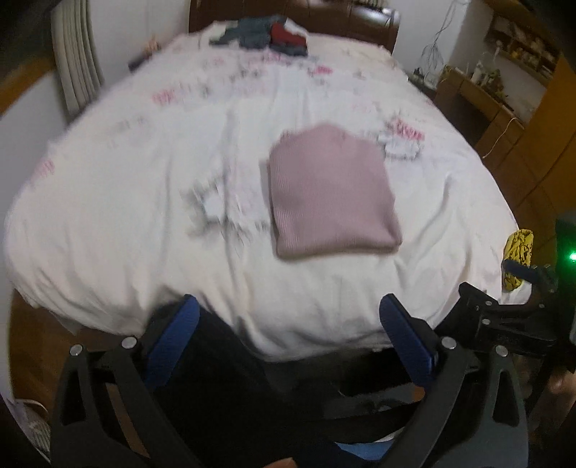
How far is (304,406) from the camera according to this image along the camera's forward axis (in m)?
0.578

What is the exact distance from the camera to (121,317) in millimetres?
269

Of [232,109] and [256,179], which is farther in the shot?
[232,109]

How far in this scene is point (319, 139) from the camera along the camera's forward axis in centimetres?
38.3

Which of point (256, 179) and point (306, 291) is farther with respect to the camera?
point (256, 179)

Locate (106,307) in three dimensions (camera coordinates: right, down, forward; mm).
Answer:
(-303, 117, 260)

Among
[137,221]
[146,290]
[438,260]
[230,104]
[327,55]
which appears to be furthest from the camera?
[327,55]

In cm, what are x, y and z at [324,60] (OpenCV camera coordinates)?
(19.4, -96.9, 92.4)

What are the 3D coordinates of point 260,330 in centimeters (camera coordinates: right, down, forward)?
(-4.2, 13.7, 30.1)

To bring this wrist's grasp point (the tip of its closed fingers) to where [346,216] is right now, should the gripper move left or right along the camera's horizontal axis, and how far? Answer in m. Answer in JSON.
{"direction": "right", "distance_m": 0.089}

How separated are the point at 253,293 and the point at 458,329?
367 mm

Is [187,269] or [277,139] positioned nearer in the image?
[187,269]

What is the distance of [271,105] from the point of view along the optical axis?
0.592 metres

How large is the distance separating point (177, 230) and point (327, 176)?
257mm

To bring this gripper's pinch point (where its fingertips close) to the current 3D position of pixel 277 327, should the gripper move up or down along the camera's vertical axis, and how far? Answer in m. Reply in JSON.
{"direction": "down", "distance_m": 0.097}

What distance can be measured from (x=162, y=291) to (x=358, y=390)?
0.606 meters

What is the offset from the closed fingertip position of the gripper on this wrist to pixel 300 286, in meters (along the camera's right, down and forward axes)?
(0.017, 0.038, 0.186)

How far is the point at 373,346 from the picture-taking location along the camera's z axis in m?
0.357

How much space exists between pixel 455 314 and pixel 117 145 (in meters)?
0.844

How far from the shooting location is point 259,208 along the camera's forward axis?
0.365m

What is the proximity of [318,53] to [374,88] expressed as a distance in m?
0.540

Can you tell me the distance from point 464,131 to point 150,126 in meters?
2.406

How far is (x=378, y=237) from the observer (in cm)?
33.9

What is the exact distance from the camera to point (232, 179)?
0.385 m

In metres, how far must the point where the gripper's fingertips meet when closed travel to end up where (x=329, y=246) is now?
0.206

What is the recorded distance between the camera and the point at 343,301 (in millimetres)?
319

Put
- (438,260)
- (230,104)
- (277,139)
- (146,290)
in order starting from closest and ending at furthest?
1. (146,290)
2. (438,260)
3. (277,139)
4. (230,104)
